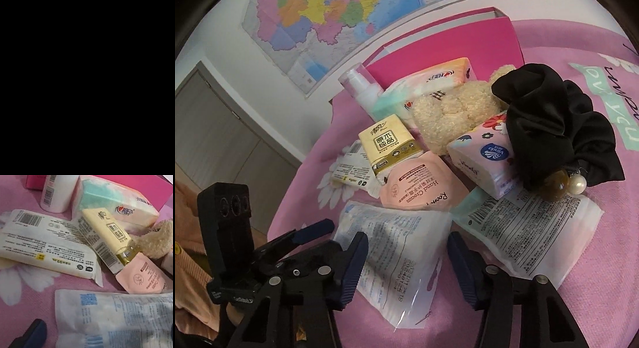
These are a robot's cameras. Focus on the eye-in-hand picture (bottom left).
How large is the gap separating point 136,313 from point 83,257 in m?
0.074

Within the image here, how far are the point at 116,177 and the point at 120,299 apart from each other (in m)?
0.217

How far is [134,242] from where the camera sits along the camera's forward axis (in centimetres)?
18.7

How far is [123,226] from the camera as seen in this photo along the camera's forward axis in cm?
22.8

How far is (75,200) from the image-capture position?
0.207 metres

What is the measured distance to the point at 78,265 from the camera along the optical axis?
0.151 metres

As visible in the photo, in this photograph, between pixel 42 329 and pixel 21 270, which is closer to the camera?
pixel 42 329

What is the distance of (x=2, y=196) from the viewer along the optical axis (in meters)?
0.218

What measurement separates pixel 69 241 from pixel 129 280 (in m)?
0.075

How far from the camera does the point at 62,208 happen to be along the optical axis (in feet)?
0.733

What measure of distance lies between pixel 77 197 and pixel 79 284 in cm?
11.6

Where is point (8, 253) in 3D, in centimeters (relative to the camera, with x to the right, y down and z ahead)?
(-7.3, -0.9, 13.6)

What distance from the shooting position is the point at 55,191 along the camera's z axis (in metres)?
0.199

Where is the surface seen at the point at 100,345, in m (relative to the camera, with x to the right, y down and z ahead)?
(0.009, 0.060, 0.103)

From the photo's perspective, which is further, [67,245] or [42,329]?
[67,245]

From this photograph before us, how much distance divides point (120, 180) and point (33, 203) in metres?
0.152

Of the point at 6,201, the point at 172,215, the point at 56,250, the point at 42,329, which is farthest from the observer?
the point at 172,215

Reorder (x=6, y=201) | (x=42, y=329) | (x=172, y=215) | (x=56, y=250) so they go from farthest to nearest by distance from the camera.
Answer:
(x=172, y=215) → (x=6, y=201) → (x=56, y=250) → (x=42, y=329)

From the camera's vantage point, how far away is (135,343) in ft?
0.351

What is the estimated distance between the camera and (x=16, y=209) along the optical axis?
0.184 metres

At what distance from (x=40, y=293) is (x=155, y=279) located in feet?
0.413

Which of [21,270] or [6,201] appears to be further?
[6,201]

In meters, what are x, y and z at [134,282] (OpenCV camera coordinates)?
(0.048, 0.021, 0.156)
